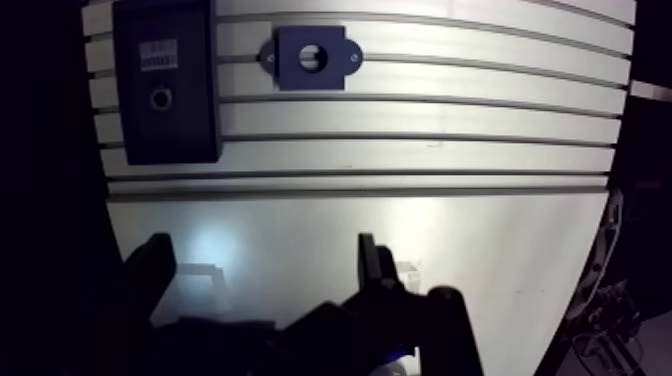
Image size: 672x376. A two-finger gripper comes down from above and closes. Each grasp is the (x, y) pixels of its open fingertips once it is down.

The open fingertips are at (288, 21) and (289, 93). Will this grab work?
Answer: Yes

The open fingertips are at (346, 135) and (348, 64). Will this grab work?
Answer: No

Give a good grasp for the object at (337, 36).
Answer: [[316, 19], [316, 94]]

